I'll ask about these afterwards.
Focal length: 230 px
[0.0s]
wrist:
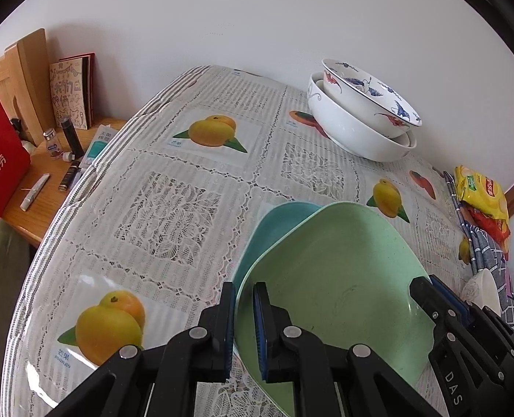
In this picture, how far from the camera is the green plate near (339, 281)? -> The green plate near (339, 281) has a depth from the camera of 0.146m.
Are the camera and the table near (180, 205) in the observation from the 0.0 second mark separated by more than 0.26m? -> no
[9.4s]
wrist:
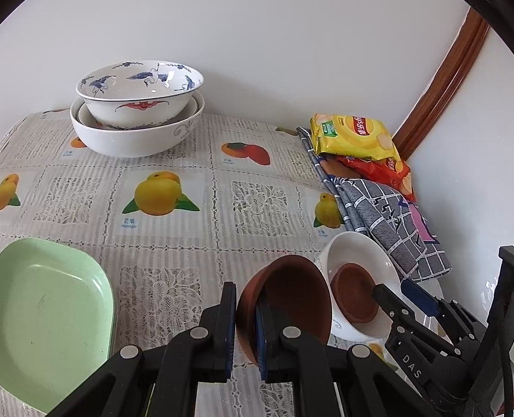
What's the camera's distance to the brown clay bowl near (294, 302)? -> From the viewpoint of this photo, the brown clay bowl near (294, 302) is 0.132m away.
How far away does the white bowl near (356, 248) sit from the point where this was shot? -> The white bowl near (356, 248) sits 0.245m from the camera.
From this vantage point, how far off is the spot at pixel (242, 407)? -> Looking through the camera, the spot at pixel (242, 407) is about 0.139m away.
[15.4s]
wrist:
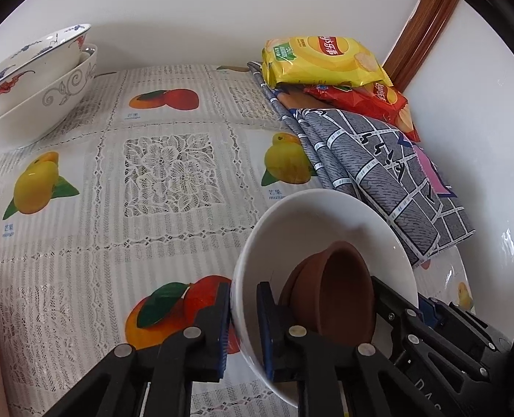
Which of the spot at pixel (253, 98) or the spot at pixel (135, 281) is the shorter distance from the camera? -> From the camera's viewpoint, the closer of the spot at pixel (253, 98) and the spot at pixel (135, 281) is the spot at pixel (135, 281).
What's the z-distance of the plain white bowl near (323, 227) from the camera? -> The plain white bowl near (323, 227) sits 0.137m from the camera.
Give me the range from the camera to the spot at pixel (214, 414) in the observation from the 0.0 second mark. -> The estimated depth of the spot at pixel (214, 414) in the observation from the 0.0 second mark from the camera is 0.108m.
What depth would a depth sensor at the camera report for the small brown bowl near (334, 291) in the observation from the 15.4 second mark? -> The small brown bowl near (334, 291) in the observation from the 15.4 second mark has a depth from the camera of 0.121m.
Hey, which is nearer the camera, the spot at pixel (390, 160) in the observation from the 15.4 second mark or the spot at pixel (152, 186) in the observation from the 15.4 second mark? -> In the depth comparison of the spot at pixel (390, 160) in the observation from the 15.4 second mark and the spot at pixel (152, 186) in the observation from the 15.4 second mark, the closer one is the spot at pixel (152, 186) in the observation from the 15.4 second mark.
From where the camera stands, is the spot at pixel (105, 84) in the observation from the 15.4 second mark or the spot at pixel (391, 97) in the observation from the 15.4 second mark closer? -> Of the spot at pixel (105, 84) in the observation from the 15.4 second mark and the spot at pixel (391, 97) in the observation from the 15.4 second mark, the lower depth value goes to the spot at pixel (105, 84) in the observation from the 15.4 second mark.
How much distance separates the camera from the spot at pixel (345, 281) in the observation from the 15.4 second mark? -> Judging by eye, the spot at pixel (345, 281) in the observation from the 15.4 second mark is 0.122m from the camera.
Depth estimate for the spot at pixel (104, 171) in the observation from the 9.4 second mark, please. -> The spot at pixel (104, 171) in the observation from the 9.4 second mark is at a depth of 0.241m.
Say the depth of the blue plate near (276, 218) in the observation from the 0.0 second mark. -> Measured from the camera, the blue plate near (276, 218) in the observation from the 0.0 second mark is 0.164m away.
